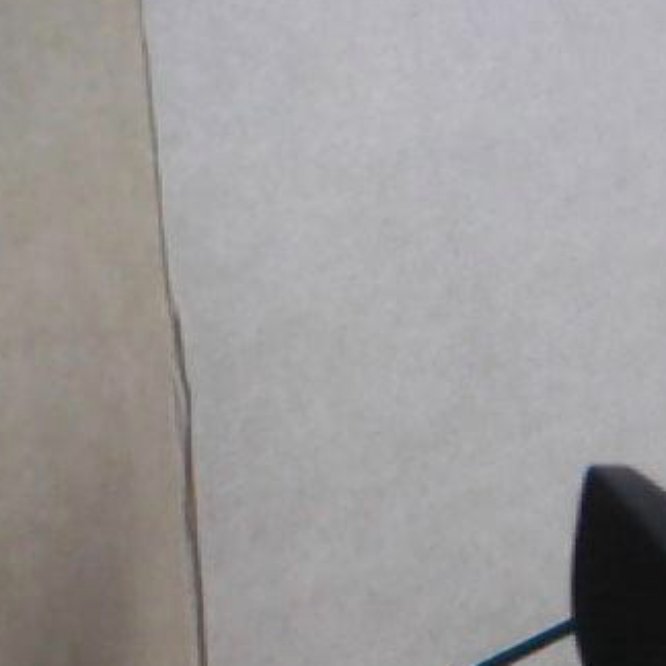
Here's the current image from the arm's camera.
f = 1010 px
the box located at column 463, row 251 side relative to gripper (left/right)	right
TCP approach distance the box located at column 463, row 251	3.4 in
